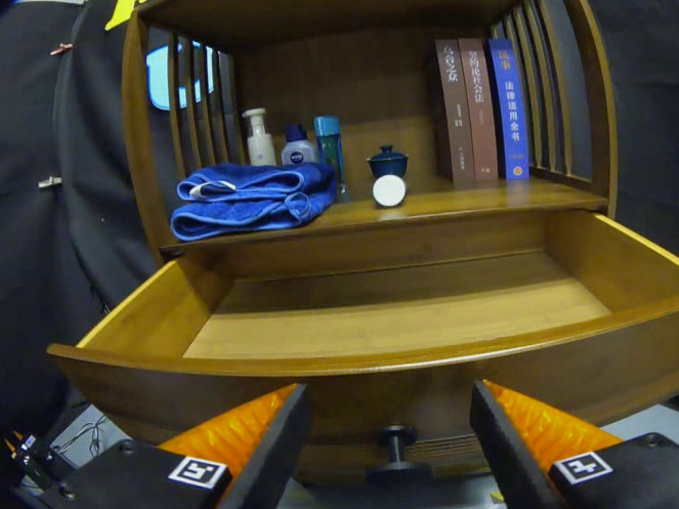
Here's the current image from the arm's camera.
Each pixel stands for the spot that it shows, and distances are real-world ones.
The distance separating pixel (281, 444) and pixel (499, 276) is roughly 37.4 centimeters.
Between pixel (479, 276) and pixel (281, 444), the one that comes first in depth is pixel (281, 444).
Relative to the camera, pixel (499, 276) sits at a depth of 39.4 centimeters.
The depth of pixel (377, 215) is 35.9 centimeters.
